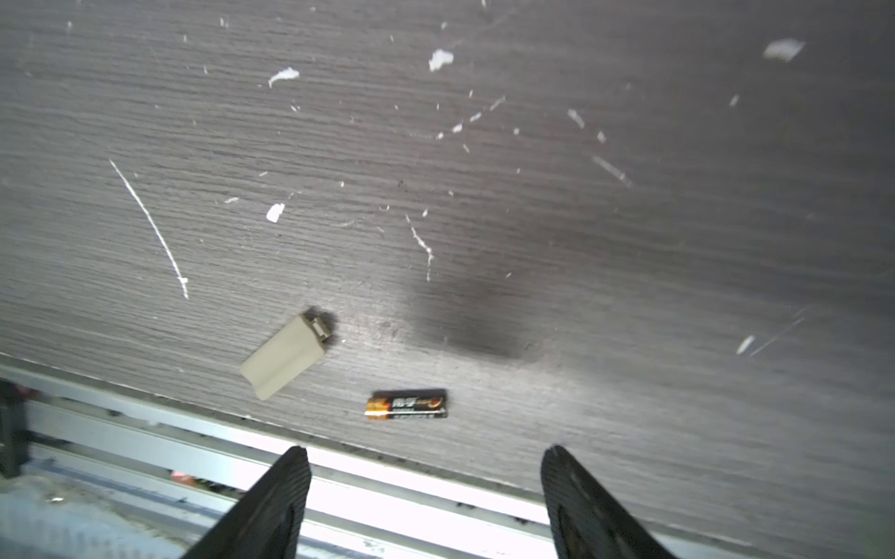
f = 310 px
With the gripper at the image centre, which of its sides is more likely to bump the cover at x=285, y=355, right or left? left
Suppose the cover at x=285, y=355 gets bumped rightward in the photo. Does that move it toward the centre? yes
